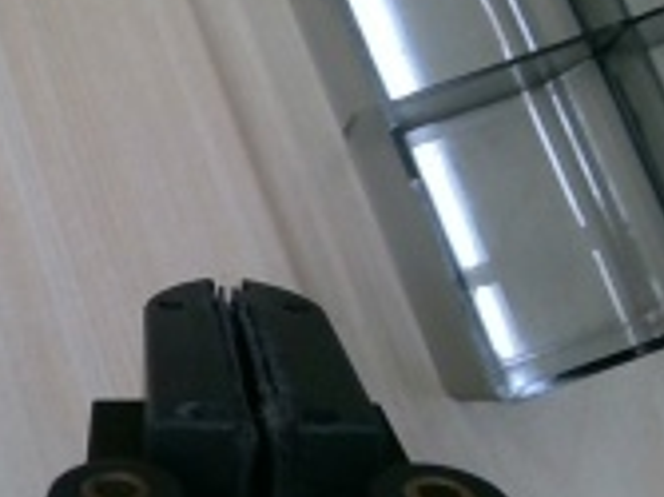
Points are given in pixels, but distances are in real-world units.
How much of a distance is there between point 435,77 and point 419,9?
17mm

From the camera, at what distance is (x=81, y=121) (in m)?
0.200

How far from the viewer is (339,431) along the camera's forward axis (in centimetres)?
7.3

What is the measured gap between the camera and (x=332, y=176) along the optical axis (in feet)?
0.682

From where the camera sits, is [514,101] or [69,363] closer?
[69,363]

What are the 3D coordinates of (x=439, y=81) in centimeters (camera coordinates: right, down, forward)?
(2.4, -3.9, 21.6)

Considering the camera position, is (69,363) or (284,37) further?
(284,37)

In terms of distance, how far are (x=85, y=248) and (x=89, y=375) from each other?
0.097ft

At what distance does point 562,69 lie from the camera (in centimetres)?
21.9

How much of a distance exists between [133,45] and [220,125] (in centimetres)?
2.9

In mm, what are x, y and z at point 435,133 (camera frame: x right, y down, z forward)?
(23, -27, 214)

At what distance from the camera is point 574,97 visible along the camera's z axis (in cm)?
22.0

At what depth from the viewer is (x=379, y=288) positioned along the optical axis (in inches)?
8.08

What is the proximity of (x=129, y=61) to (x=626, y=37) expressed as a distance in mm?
112

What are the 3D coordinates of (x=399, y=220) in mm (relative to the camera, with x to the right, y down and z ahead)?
(14, -6, 199)

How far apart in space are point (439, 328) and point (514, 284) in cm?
2.3

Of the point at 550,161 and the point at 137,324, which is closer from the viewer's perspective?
the point at 137,324

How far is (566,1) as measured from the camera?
22.3 cm

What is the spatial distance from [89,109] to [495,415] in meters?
0.117

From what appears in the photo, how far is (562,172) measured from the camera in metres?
0.217

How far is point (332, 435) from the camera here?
0.073 meters
